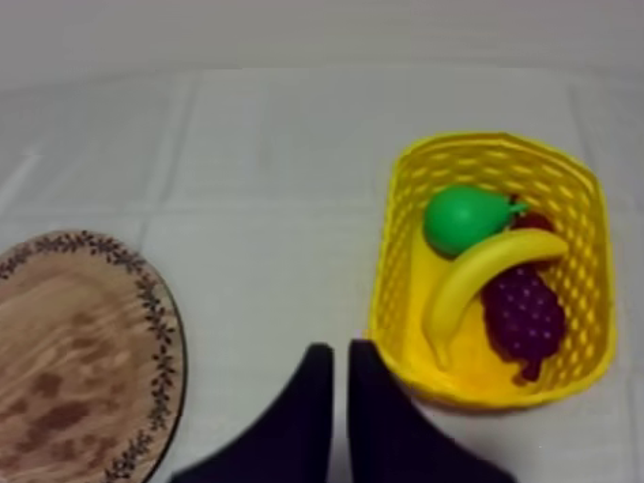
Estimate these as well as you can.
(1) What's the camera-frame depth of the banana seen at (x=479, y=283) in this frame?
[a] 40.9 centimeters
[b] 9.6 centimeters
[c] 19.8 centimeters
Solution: [a]
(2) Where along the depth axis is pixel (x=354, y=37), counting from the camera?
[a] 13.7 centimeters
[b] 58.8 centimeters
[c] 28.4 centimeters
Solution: [b]
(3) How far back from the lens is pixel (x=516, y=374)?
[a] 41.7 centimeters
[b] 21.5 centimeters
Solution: [a]
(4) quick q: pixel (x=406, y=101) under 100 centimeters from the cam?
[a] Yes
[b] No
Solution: [a]
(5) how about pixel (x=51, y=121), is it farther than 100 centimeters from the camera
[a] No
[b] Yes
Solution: [a]
